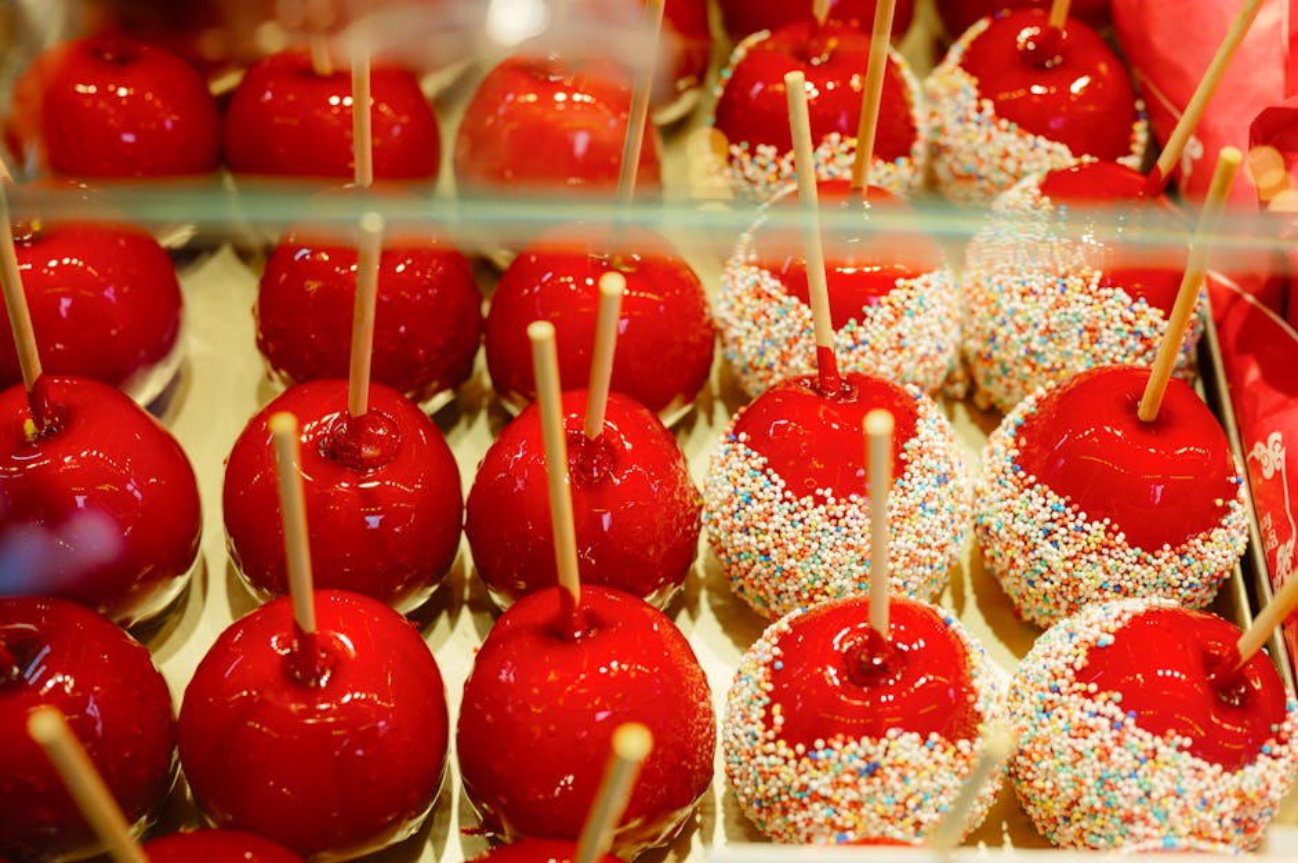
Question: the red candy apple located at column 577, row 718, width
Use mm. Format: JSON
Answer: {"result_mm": 75}

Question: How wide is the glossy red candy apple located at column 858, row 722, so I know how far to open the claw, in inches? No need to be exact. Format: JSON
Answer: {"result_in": 3}

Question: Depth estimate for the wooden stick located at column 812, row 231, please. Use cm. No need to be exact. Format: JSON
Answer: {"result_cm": 68}

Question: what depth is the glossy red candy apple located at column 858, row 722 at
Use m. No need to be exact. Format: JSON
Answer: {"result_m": 0.65}

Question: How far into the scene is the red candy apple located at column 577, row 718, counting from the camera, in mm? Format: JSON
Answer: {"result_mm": 650}

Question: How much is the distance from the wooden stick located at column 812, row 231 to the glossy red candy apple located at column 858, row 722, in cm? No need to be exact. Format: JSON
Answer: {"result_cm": 14}

